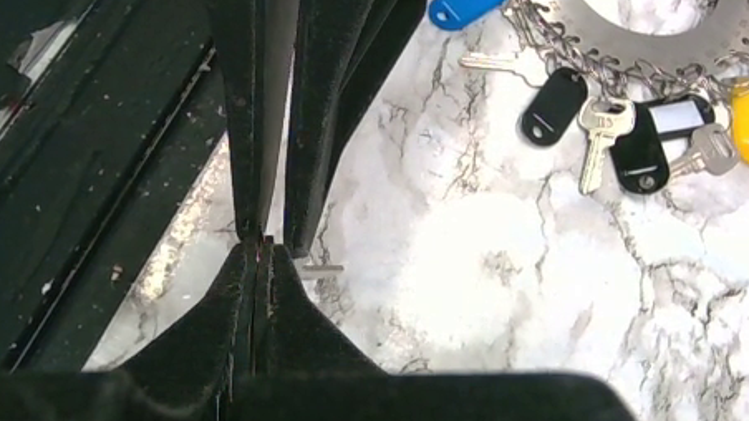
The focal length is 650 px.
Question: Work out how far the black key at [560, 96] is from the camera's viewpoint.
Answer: About 12.7 in from the camera.

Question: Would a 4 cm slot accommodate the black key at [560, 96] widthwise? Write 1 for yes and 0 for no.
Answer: 1

